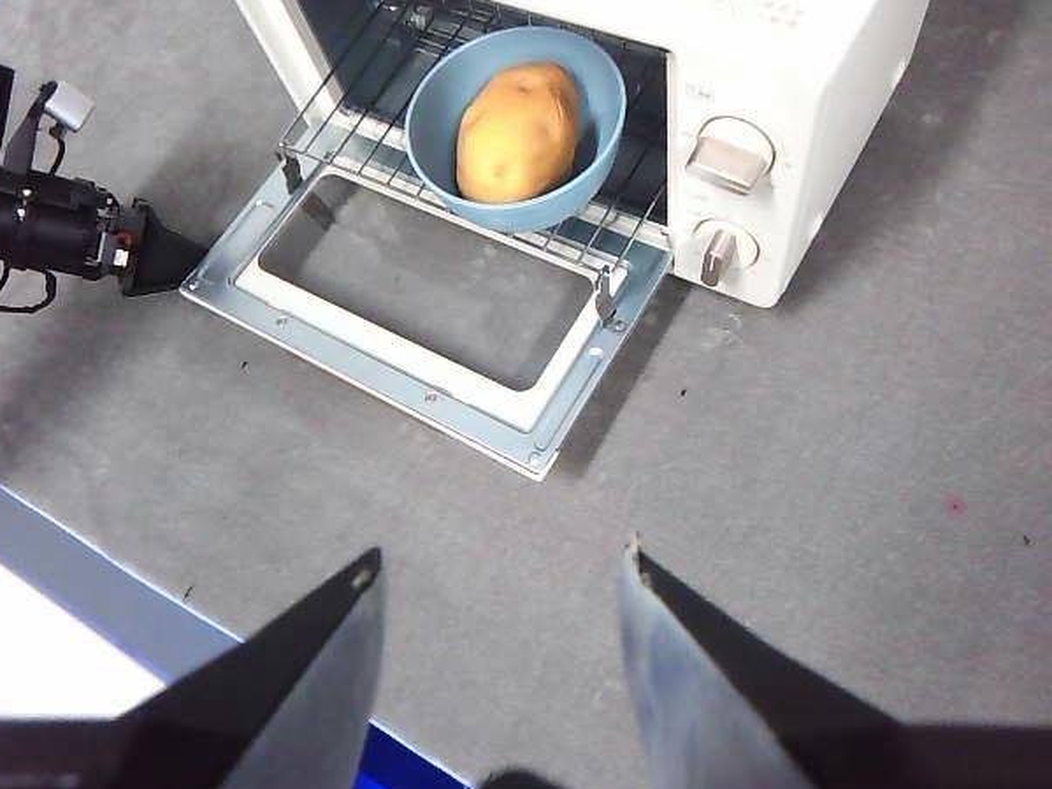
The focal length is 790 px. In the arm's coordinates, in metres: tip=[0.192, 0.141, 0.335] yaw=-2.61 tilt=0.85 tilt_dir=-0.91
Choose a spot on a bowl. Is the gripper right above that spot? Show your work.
Bowl: pixel (439, 159)
Where the gripper would land: (588, 743)
Gap right in the picture: about -0.068 m
Gap up in the picture: about 0.303 m
Picture right, in the arm's axes = (cos(yaw), sin(yaw)) = (cos(-2.61), sin(-2.61)) = (-0.862, -0.507)
Picture up, in the arm's axes = (-sin(yaw), cos(yaw)) = (0.507, -0.862)
Move = gap right * picture right + gap up * picture up = -0.068 * (-0.862, -0.507) + 0.303 * (0.507, -0.862) = (0.212, -0.227) m
Target = tip + move = (0.192, 0.141) + (0.212, -0.227) = (0.404, -0.086) m
Distance to move = sqrt(0.212^2 + (-0.227)^2) = 0.311 m
Lined up (within 0.02 m)? 0.311 >= 0.02, so no
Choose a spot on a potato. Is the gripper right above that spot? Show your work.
Potato: pixel (517, 129)
Where the gripper would land: (588, 743)
Gap right in the picture: about -0.018 m
Gap up in the picture: about 0.283 m
Picture right, in the arm's axes = (cos(yaw), sin(yaw)) = (cos(-2.61), sin(-2.61)) = (-0.862, -0.507)
Picture up, in the arm's axes = (-sin(yaw), cos(yaw)) = (0.507, -0.862)
Move = gap right * picture right + gap up * picture up = -0.018 * (-0.862, -0.507) + 0.283 * (0.507, -0.862) = (0.159, -0.235) m
Target = tip + move = (0.192, 0.141) + (0.159, -0.235) = (0.351, -0.094) m
Distance to move = sqrt(0.159^2 + (-0.235)^2) = 0.284 m
Lined up (within 0.02 m)? 0.284 >= 0.02, so no
